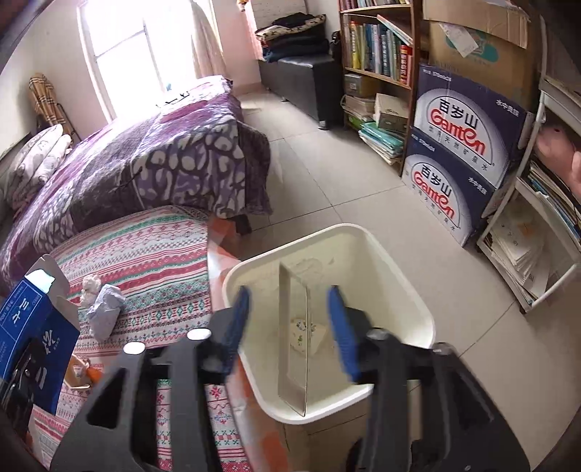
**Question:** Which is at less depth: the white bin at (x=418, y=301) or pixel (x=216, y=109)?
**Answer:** The white bin at (x=418, y=301).

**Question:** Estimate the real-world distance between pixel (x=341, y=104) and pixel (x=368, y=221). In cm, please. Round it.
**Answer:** 69 cm.

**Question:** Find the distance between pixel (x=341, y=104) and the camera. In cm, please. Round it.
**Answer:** 97 cm.

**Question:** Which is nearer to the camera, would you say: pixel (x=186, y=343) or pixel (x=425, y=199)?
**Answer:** Pixel (x=186, y=343).

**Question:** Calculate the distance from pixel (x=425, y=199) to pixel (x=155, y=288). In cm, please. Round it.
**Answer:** 80 cm.

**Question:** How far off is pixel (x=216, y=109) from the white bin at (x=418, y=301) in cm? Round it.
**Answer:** 65 cm.

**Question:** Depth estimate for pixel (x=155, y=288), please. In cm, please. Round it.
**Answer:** 28 cm.

